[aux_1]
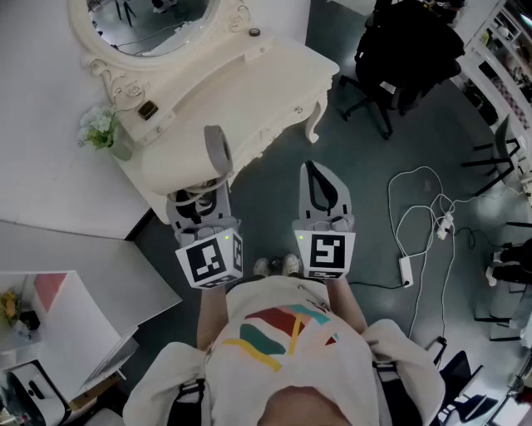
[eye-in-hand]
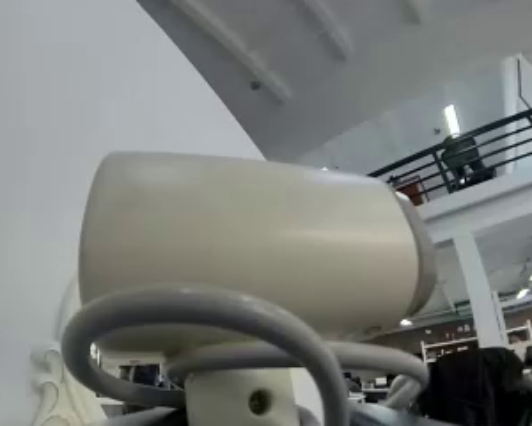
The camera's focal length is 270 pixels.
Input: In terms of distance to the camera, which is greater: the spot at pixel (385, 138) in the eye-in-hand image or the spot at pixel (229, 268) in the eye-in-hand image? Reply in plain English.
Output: Of the spot at pixel (385, 138) in the eye-in-hand image and the spot at pixel (229, 268) in the eye-in-hand image, the one farther from the camera is the spot at pixel (385, 138) in the eye-in-hand image.
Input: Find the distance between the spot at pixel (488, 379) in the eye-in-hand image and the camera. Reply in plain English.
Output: The picture puts the spot at pixel (488, 379) in the eye-in-hand image at a depth of 649 mm.
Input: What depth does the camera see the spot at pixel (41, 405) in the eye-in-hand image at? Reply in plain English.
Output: The z-distance from the camera to the spot at pixel (41, 405) in the eye-in-hand image is 320 mm.
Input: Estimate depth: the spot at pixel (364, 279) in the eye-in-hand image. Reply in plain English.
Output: The spot at pixel (364, 279) in the eye-in-hand image lies at roughly 90 mm from the camera.
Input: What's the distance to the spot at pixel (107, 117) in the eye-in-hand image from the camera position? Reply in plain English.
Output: Looking through the camera, the spot at pixel (107, 117) in the eye-in-hand image is about 739 mm away.
